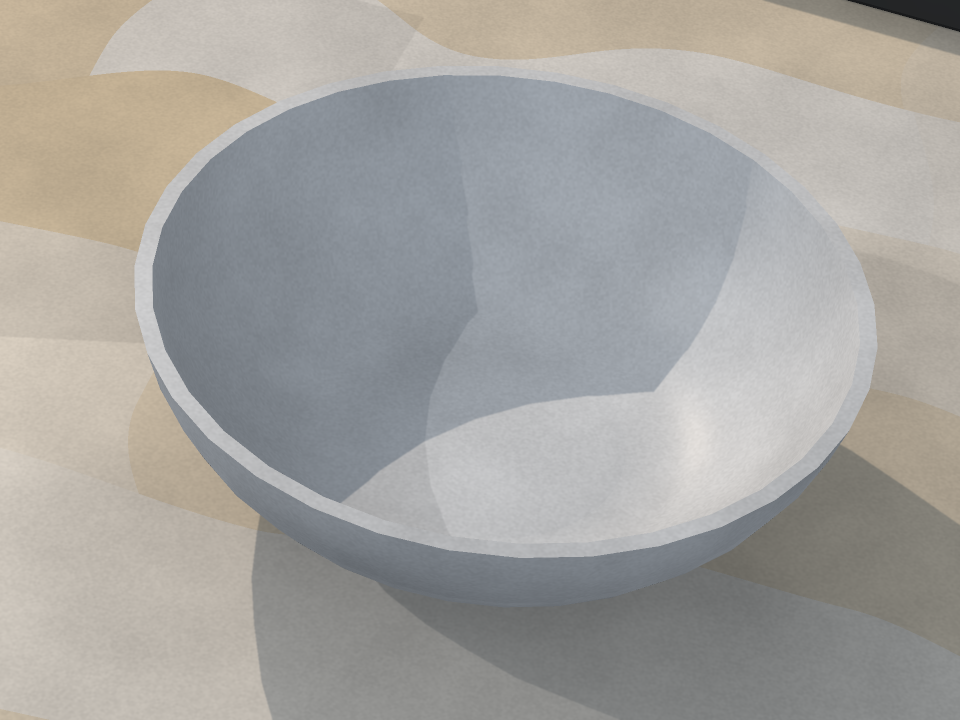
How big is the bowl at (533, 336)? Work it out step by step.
True size: about 12.4 cm
Edges: (143, 336), (876, 336)
Size in the image = 876 - 143 = 733 px
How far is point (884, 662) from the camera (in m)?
0.43
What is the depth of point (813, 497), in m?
0.46
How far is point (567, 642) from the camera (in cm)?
42.8
